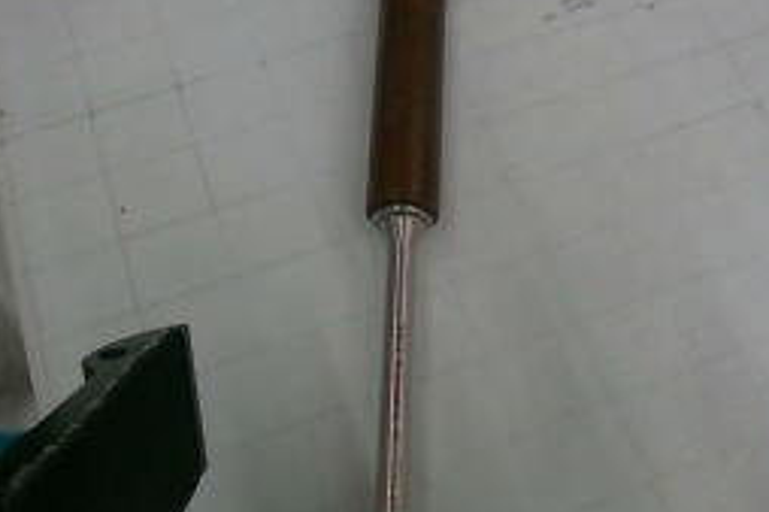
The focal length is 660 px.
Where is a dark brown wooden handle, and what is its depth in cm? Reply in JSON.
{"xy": [404, 180], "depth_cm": 15.2}
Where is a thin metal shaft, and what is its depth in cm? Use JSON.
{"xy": [404, 222], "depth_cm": 15.4}
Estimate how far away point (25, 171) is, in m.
0.168
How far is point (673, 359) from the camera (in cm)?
15.1
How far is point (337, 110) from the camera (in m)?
0.173
